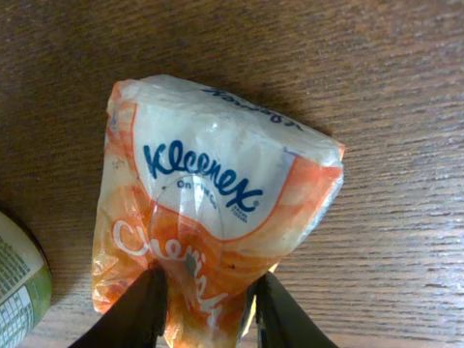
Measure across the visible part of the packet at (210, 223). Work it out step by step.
Physical size ≈ 5.0 cm
Endpoints: (103, 180), (285, 254)
Apparent size = sqrt((285 - 103)^2 + (254 - 180)^2) = 196 px
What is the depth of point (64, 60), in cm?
9.6
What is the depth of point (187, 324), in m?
0.08
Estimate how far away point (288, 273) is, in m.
0.10
